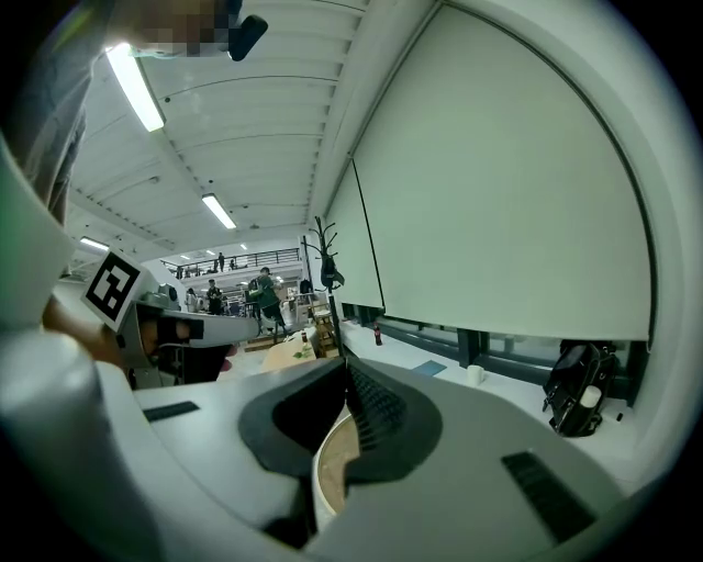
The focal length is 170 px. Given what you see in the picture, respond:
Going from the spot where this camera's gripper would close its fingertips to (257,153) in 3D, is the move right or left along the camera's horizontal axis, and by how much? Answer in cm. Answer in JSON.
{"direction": "left", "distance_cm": 118.5}

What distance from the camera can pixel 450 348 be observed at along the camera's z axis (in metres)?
1.05

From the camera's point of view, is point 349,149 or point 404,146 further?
point 349,149

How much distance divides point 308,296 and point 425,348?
3.54 meters

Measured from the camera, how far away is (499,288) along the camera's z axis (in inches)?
23.18

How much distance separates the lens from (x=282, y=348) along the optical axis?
1.77 metres

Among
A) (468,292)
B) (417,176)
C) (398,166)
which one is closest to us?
(468,292)

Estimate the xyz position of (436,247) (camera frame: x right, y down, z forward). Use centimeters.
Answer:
(52.5, -18.4, 91.3)

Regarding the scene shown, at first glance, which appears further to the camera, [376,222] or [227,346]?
[376,222]

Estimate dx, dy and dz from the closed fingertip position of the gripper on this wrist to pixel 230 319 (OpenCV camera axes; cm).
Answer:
(-11.1, -1.1, 3.6)

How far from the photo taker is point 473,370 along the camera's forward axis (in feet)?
2.19

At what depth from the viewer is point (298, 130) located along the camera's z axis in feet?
5.06

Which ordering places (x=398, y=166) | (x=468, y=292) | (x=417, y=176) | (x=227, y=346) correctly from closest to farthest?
1. (x=227, y=346)
2. (x=468, y=292)
3. (x=417, y=176)
4. (x=398, y=166)

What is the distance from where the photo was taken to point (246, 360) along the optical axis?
2601mm

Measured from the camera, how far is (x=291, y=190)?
108.20 inches

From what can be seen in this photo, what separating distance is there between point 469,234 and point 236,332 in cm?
93.6

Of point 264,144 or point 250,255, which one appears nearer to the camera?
point 264,144

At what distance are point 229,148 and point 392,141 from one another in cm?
194.0

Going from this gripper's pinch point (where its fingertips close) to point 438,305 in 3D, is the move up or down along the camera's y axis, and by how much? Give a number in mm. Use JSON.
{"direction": "down", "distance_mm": 119}

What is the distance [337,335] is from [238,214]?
3253mm

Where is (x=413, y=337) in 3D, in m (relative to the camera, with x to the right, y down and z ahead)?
(0.620, 0.566, 1.474)

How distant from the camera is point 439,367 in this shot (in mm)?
938

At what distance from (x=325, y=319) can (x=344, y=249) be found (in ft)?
3.90

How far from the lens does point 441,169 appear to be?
75.7 centimetres

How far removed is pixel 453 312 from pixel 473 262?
12.38 inches

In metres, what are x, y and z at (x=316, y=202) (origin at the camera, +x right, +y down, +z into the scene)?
(-0.595, -1.429, 2.934)

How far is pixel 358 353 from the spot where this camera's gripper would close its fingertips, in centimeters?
205.3
